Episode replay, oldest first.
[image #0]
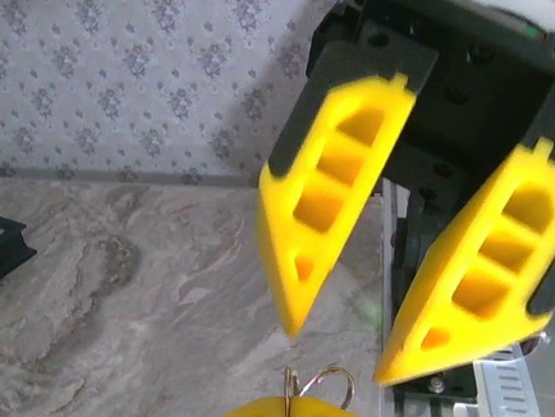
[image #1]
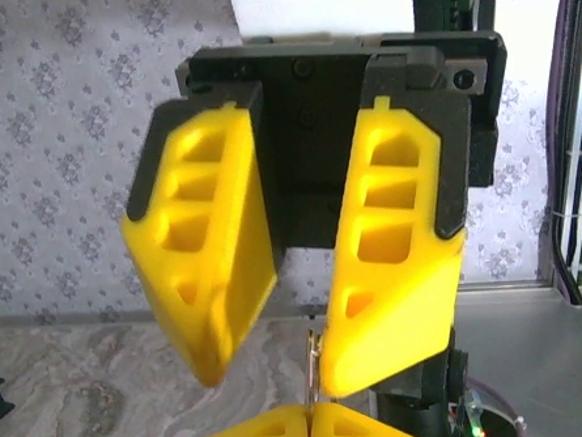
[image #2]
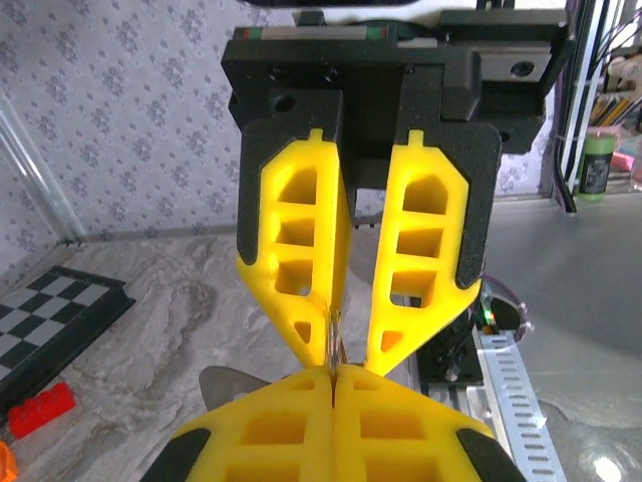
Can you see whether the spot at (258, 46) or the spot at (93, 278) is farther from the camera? the spot at (93, 278)
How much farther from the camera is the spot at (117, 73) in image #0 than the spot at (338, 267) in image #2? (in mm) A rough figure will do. 653 millimetres
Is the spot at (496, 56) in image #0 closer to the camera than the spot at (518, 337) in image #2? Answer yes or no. yes
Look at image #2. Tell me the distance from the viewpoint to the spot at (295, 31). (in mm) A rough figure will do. 113 millimetres
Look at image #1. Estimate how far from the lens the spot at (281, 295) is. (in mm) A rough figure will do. 822 millimetres
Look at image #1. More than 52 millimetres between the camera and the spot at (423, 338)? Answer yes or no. yes
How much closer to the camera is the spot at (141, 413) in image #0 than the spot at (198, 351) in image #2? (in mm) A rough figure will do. 112 millimetres
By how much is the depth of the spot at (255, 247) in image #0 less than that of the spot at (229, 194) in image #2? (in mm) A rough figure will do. 196 millimetres
